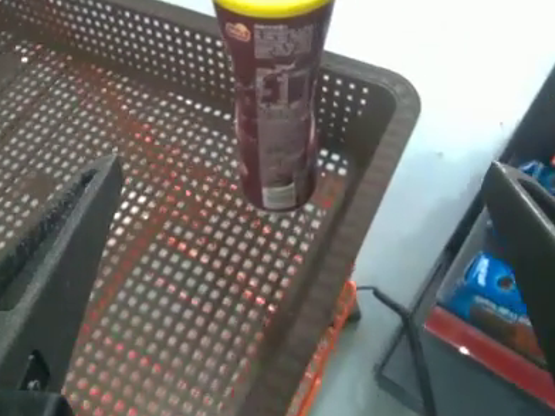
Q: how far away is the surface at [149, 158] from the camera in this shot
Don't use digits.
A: forty-one centimetres
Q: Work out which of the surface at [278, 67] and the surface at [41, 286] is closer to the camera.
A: the surface at [41, 286]
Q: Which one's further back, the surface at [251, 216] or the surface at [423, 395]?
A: the surface at [423, 395]
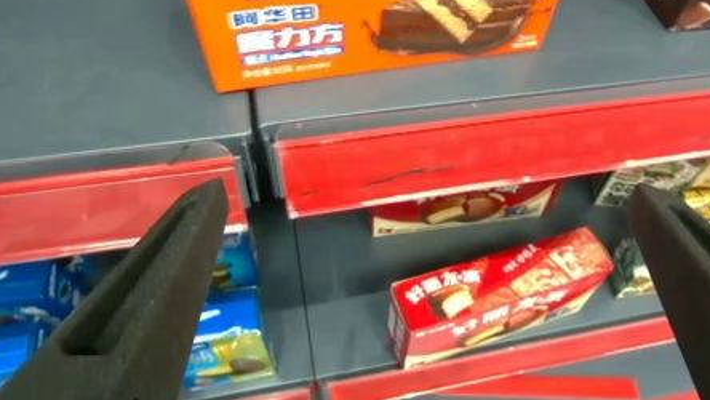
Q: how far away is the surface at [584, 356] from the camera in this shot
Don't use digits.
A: sixty-four centimetres
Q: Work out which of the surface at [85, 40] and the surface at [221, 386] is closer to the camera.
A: the surface at [85, 40]
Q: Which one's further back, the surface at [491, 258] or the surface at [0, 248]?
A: the surface at [491, 258]
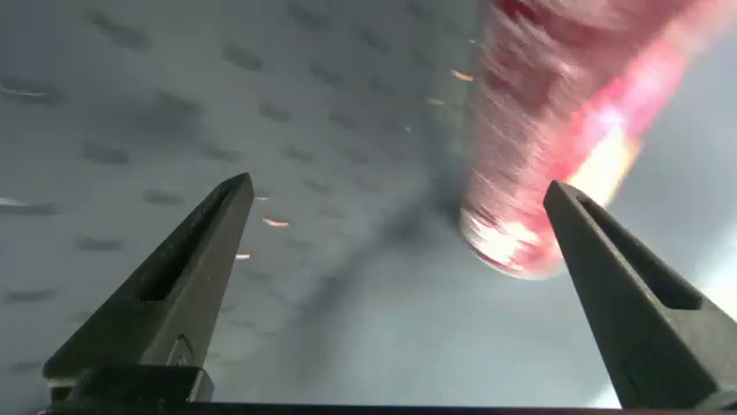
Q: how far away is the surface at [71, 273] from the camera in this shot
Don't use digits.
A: eleven centimetres
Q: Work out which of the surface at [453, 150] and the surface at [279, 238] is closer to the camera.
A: the surface at [279, 238]
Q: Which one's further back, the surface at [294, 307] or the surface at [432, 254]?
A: the surface at [432, 254]
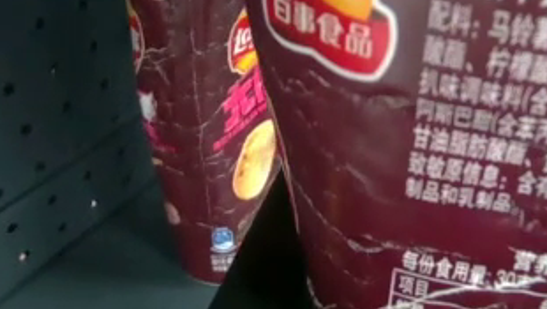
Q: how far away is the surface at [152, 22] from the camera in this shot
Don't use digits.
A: twenty-four centimetres
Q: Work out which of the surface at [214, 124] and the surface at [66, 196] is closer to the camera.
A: the surface at [214, 124]
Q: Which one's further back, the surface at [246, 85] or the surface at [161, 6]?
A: the surface at [246, 85]
